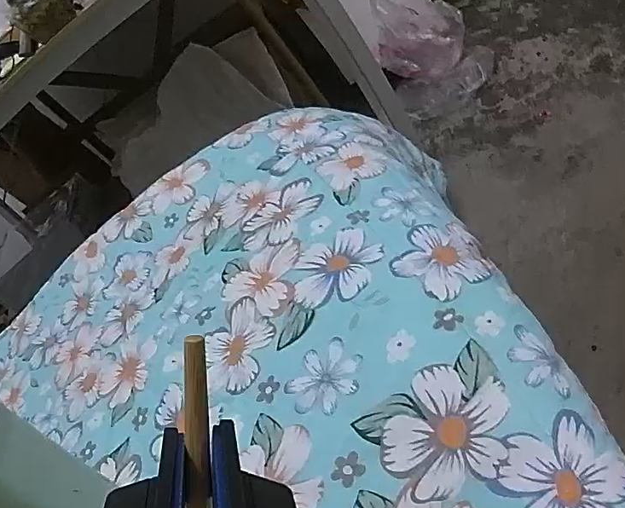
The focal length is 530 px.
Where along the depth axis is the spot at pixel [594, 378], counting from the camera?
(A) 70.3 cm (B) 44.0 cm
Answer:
(A)
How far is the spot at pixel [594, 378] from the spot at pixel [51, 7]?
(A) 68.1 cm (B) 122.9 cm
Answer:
(B)
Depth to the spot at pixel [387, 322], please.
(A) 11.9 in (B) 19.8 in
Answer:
(A)
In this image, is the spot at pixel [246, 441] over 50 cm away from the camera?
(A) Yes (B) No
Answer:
(B)
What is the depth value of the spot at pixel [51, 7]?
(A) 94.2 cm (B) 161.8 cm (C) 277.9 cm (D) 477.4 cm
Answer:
(A)
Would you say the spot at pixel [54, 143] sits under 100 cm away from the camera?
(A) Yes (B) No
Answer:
(B)
